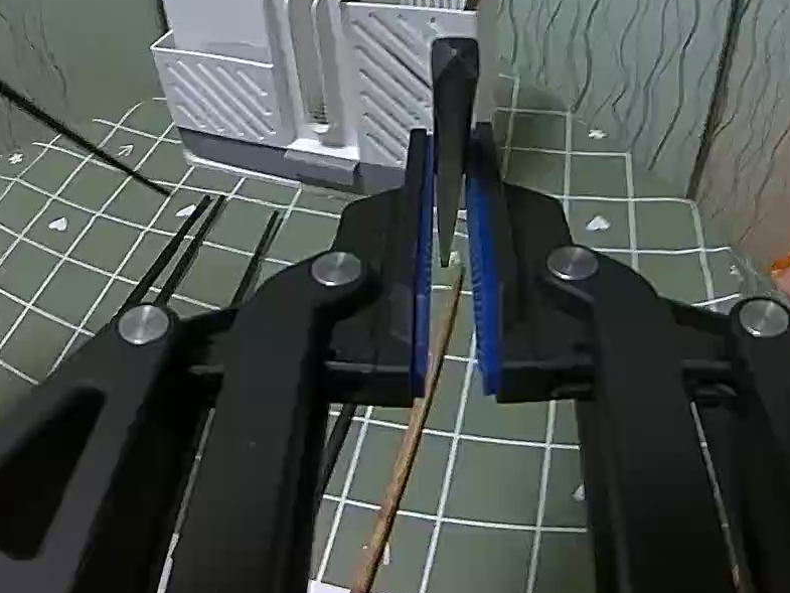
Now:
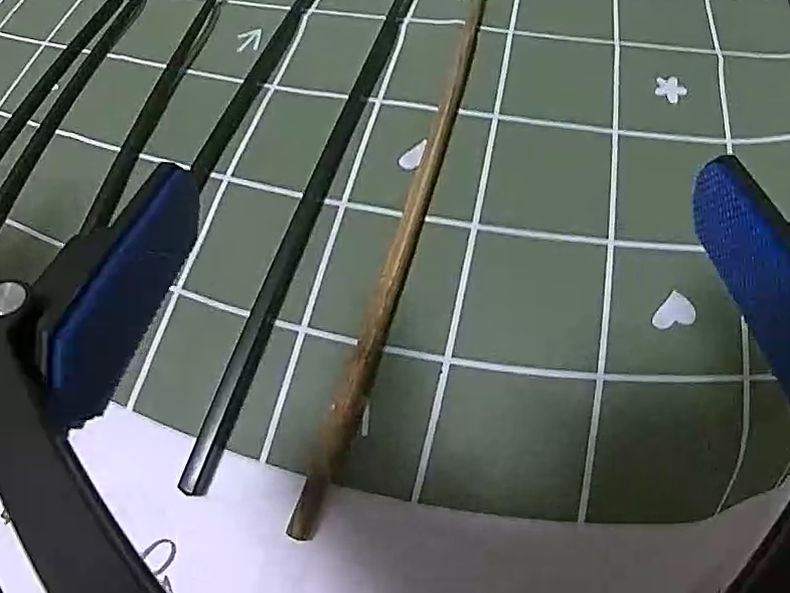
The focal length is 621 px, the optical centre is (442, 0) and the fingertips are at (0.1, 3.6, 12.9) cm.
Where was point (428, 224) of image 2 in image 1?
[425, 434]
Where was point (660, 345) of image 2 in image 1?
[577, 510]
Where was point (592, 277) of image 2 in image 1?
[535, 468]
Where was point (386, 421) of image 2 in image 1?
[399, 556]
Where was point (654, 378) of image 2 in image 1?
[573, 529]
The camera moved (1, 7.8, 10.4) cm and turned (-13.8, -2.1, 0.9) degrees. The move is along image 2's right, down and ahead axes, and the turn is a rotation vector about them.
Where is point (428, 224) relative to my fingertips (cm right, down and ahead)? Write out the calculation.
Match in image 1: (425, 434)
Lens distortion: significant, but it mostly cancels in the depth
Corrected for the turn = (425, 434) rotated by (13.8, 2.1, -0.9) degrees = (453, 240)
Disparity in x = 453 - 428 = 25 px
Pixels from centre = 453 - 442 = 11 px
Depth = (focal length * move right - pixels from centre * move ahead) / disparity = (621 * 1 - 11 * 10.4) / 25 = (621 - 114.4) / 25 = 506.6 / 25 = 20.3 cm
Right of the camera ~ -0.5 cm
Down from the camera ~ 7.7 cm
From the fingertips = (right, down, depth) - fingertips = (-0.5, 7.7, 20.3) - (0.1, 3.6, 12.9) = (-0.6, 4.1, 7.4) cm
If I closed now, would that point be between the fingertips? no
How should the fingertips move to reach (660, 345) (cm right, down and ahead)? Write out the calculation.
Match in image 1: (577, 510)
Lens distortion: too large to triangulate
Depth ~ 16.8 cm
Right of the camera ~ 7.0 cm
Down from the camera ~ 11.1 cm
From the fingertips = (right, down, depth) - fingertips = (7.0, 11.1, 16.8) - (0.1, 3.6, 12.9) = (6.9, 7.5, 3.9) cm
If I closed now, would that point be between the fingertips? no
